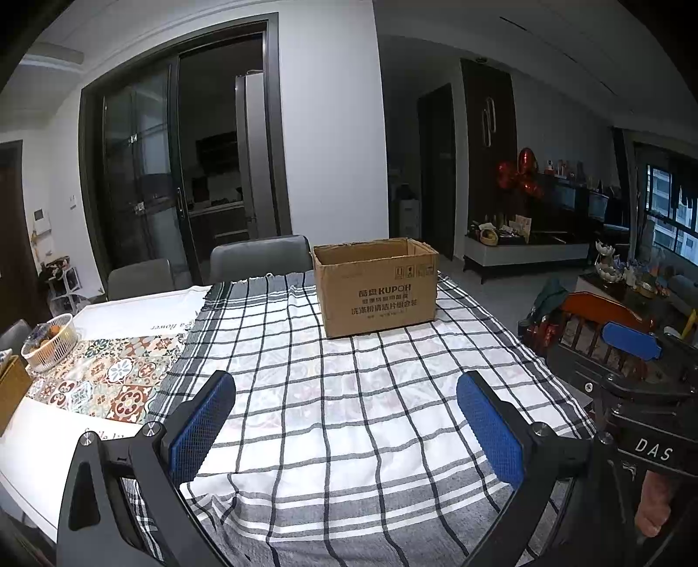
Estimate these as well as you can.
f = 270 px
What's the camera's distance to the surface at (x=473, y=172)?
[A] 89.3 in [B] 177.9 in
A

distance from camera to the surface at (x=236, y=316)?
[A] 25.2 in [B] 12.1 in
A

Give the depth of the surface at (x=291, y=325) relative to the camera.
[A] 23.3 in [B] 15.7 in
A

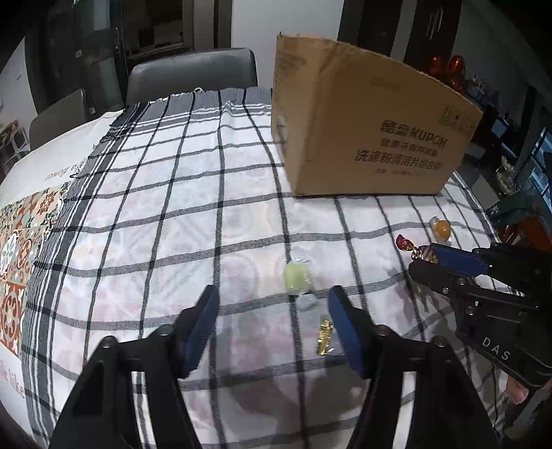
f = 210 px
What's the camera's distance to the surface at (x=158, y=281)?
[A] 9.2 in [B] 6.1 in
B

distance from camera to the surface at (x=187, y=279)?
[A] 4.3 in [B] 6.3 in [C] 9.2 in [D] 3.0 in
B

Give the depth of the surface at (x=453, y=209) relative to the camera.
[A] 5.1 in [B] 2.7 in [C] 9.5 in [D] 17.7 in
C

